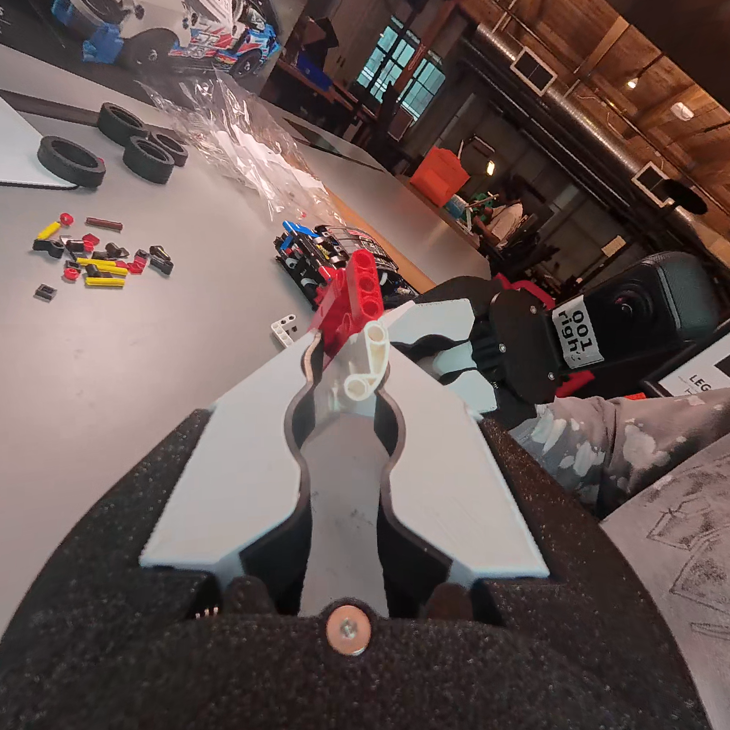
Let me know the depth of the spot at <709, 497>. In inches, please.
Maybe 11 inches.
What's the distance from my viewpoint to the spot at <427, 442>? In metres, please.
The depth is 0.09 metres.
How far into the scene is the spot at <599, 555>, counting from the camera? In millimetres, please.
Depth: 66 millimetres.
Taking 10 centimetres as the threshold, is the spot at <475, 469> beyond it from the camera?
No
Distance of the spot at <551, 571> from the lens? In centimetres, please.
Its depth is about 6 centimetres.
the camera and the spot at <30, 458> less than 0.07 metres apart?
No
